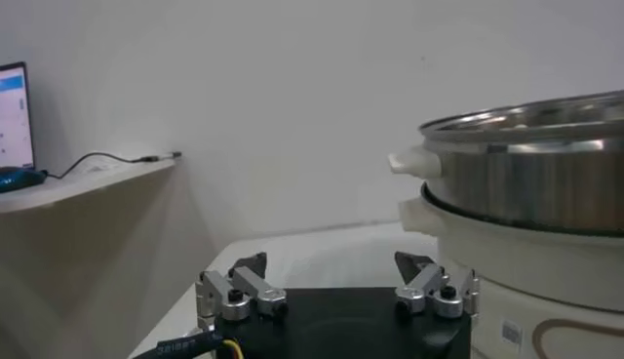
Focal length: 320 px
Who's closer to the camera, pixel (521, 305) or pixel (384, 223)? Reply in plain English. The nearer one is pixel (521, 305).
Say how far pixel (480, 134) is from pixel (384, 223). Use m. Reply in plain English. The distance is about 0.47 m.
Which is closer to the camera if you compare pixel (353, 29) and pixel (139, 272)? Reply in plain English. Pixel (353, 29) is closer.
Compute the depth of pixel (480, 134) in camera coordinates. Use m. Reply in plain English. The camera is 0.25 m from pixel (480, 134).
